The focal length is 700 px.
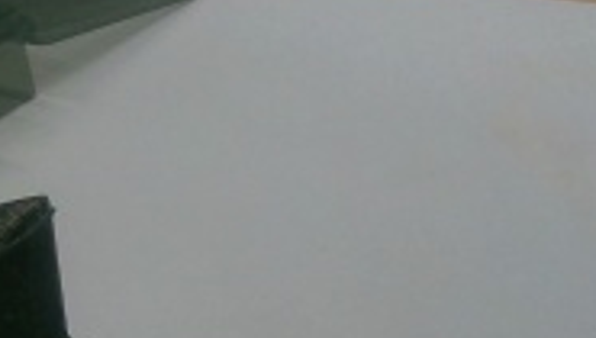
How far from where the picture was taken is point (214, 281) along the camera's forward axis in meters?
0.222

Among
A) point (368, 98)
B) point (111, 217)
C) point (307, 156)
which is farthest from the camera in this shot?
point (368, 98)

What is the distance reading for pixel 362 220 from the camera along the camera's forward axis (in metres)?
0.246

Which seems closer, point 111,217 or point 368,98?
point 111,217

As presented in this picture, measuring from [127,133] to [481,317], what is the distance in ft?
0.566

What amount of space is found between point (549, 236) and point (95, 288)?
151 mm

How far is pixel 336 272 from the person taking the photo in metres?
0.223

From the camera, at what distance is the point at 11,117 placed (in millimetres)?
320

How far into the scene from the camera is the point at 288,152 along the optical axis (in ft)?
0.940

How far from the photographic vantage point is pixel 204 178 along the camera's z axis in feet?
0.892

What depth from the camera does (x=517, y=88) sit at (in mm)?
325

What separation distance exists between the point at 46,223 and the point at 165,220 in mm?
156

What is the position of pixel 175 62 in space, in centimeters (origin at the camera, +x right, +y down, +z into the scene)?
(-6.2, -5.3, 36.3)

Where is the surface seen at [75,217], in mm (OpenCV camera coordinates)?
(-81, 18, 254)

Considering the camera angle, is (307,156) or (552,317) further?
(307,156)

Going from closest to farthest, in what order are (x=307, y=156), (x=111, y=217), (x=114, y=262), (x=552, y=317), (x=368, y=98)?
(x=552, y=317)
(x=114, y=262)
(x=111, y=217)
(x=307, y=156)
(x=368, y=98)

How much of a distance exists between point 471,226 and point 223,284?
88 mm

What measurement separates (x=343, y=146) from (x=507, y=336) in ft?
0.382

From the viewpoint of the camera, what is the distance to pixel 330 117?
30.9 cm

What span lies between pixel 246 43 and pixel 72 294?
19.8 centimetres

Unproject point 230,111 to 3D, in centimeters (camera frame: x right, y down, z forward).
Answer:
(-3.0, -2.5, 31.8)

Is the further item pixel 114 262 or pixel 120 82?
pixel 120 82

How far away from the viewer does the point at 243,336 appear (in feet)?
0.659
